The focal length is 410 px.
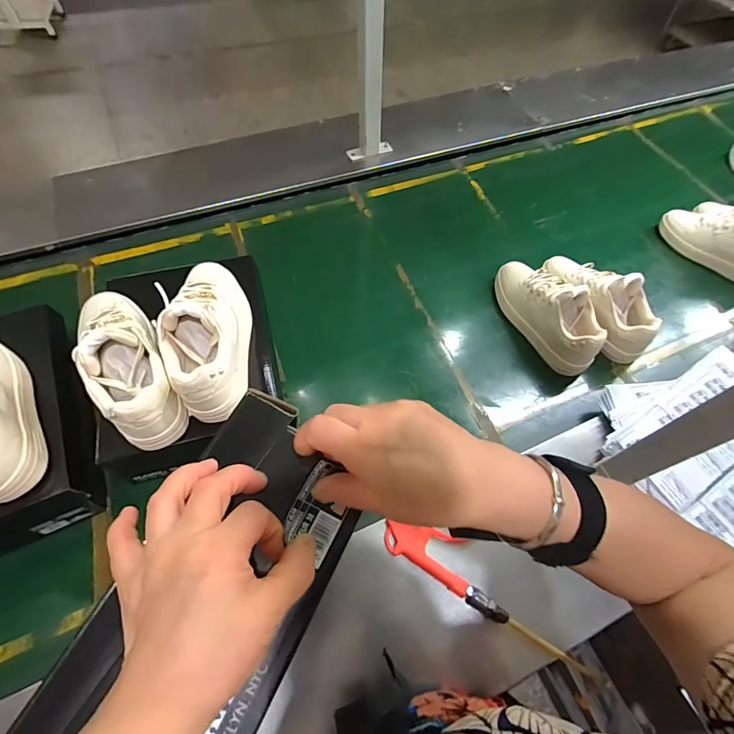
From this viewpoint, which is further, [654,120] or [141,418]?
[654,120]

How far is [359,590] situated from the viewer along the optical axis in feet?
3.164

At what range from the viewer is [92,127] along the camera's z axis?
2.166 metres

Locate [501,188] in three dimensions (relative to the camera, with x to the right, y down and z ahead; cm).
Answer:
(33.8, -44.8, 100.9)

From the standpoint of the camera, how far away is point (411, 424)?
24.0 cm

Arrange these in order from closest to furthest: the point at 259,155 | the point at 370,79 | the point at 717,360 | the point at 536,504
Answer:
the point at 536,504 → the point at 717,360 → the point at 370,79 → the point at 259,155

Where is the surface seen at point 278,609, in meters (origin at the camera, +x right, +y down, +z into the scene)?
(-0.046, 0.128, 0.216)

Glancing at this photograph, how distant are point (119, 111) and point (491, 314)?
2515 mm

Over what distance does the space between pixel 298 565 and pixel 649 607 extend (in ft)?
0.772

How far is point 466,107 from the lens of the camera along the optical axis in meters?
1.097

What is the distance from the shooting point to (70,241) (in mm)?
853

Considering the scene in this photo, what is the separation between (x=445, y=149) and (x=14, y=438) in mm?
1053

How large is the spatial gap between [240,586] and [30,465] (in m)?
0.432

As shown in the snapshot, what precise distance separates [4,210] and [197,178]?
0.380 metres

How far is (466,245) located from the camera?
888 mm

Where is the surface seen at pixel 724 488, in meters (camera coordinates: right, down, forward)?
(0.528, 0.179, 0.584)

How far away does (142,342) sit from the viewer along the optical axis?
0.499 metres

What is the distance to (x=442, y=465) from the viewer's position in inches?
8.83

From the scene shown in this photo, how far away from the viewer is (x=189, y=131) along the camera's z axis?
2.137 m

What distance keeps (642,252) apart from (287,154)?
87.7 cm

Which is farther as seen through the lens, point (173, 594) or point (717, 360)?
point (717, 360)

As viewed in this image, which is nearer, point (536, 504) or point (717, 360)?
point (536, 504)

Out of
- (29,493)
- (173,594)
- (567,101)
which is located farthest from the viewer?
(567,101)
